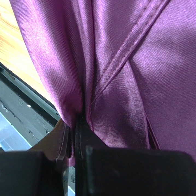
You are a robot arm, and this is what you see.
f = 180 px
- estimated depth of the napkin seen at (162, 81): 8.4 cm
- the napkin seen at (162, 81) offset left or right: Right by 4.4 cm
